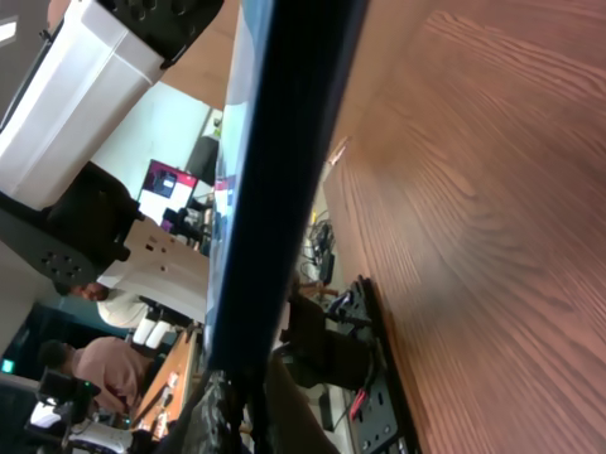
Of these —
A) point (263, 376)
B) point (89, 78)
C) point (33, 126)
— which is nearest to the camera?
point (263, 376)

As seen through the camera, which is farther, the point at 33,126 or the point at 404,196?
the point at 404,196

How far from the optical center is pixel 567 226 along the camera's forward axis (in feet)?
1.296

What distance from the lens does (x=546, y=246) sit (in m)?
0.406

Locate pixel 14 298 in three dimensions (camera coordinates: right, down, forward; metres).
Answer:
(-3.739, 0.929, 4.918)

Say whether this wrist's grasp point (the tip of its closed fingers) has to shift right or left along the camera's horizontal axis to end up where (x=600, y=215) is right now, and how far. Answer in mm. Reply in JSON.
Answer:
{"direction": "right", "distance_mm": 260}

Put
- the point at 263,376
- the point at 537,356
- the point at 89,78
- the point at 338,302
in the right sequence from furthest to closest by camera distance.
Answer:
the point at 338,302 → the point at 537,356 → the point at 89,78 → the point at 263,376

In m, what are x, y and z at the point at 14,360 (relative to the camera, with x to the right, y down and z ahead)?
(-3.530, 1.637, 4.641)

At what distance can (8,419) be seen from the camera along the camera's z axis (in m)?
4.260

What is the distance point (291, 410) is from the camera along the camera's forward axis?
66 millimetres

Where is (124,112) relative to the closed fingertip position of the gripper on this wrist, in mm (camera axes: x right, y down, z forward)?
(-104, -107, 156)

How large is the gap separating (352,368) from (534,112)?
363mm

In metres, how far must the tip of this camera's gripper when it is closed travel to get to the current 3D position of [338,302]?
0.568

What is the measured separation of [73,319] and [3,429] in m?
1.349

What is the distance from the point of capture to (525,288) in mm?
406

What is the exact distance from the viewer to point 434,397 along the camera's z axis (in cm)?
44.8

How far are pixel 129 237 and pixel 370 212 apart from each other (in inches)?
19.20

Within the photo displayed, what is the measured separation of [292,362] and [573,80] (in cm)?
42.7

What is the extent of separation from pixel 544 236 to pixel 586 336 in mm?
104

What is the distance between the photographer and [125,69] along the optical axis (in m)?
0.225

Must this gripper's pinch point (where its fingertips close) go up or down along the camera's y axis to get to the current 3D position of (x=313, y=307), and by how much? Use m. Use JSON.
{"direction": "down", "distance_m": 0.059}

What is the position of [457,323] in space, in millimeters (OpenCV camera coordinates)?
(165, 104, 462)

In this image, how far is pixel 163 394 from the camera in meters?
2.119

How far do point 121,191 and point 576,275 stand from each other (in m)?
0.399

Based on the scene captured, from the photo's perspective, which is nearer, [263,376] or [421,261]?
[263,376]

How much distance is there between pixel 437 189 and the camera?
1.956 feet

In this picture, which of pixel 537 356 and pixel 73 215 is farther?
pixel 537 356
